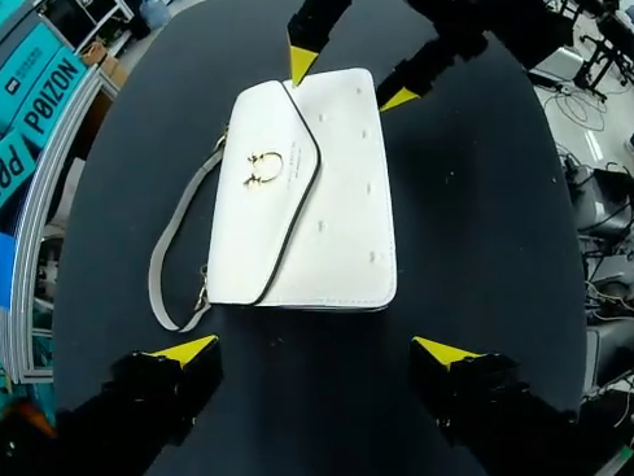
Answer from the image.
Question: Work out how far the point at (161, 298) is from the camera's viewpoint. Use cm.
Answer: About 24.6 centimeters

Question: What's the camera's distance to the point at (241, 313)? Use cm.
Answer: About 22.9 centimeters

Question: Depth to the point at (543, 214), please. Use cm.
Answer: About 20.8 centimeters

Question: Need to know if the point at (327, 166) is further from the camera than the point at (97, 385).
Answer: No

